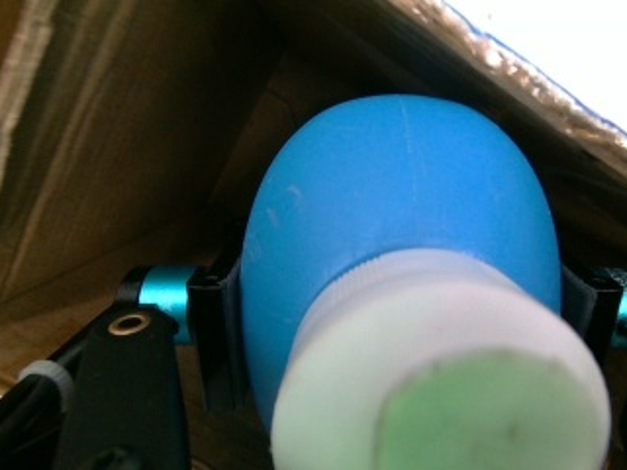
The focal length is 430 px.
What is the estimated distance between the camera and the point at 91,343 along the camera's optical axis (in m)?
0.073

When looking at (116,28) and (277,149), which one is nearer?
(116,28)

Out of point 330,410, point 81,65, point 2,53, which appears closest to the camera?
point 330,410

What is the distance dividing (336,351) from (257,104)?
18.2 centimetres

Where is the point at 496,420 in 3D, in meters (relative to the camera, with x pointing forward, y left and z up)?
(0.055, -0.025, -0.025)

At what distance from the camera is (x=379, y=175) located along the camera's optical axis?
0.081m

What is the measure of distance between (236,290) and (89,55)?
5.2 centimetres

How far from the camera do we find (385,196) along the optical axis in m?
0.080

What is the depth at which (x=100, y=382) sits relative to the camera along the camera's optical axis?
0.065m

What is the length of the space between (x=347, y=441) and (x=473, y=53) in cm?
5.9

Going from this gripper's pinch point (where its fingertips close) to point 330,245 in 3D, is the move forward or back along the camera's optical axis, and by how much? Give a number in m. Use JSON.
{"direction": "back", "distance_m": 0.030}

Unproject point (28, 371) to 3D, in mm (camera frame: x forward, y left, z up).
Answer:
(73, 46, -22)

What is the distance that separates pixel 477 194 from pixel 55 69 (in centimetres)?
7.6

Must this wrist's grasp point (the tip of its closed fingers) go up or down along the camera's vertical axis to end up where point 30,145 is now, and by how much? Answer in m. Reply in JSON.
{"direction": "up", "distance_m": 0.017}

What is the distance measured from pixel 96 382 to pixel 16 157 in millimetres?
40

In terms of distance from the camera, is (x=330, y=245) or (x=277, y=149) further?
(x=277, y=149)

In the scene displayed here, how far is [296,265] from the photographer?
83 mm

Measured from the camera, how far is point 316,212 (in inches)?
3.30

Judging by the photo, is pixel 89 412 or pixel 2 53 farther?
pixel 2 53

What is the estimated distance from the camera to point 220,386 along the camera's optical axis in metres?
0.091

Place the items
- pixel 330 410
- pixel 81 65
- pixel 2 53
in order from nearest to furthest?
pixel 330 410, pixel 81 65, pixel 2 53

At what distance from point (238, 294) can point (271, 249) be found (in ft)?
0.047

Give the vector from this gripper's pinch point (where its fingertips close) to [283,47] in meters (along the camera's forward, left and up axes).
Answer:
(0.096, 0.033, 0.092)

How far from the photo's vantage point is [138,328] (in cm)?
7.8

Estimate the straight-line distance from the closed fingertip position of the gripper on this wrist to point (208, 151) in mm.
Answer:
105

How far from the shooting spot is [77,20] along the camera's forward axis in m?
0.071

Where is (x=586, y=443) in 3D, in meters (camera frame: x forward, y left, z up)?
(0.055, -0.037, -0.029)
